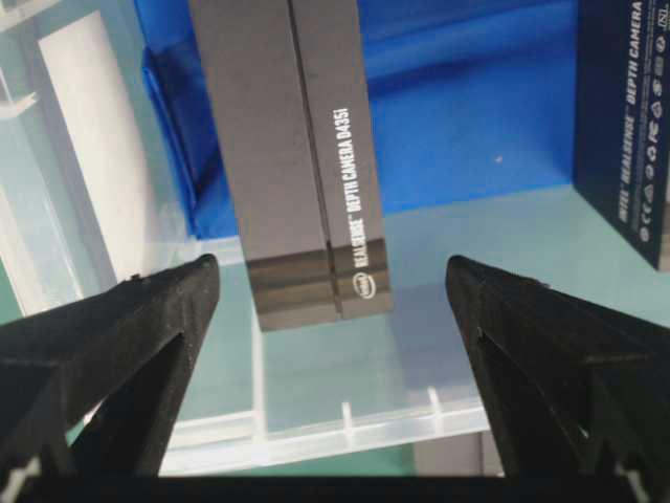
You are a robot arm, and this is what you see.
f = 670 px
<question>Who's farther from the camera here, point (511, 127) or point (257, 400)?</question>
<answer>Point (511, 127).</answer>
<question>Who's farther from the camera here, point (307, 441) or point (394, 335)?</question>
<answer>Point (394, 335).</answer>
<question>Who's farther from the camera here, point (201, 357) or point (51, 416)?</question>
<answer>Point (201, 357).</answer>
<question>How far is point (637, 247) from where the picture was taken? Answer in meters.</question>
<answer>0.276 m.</answer>
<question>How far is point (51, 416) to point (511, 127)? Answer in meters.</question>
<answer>0.279 m.</answer>
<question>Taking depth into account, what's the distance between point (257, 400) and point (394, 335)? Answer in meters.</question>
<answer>0.062 m.</answer>
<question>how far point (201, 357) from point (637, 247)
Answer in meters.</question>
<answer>0.185 m.</answer>
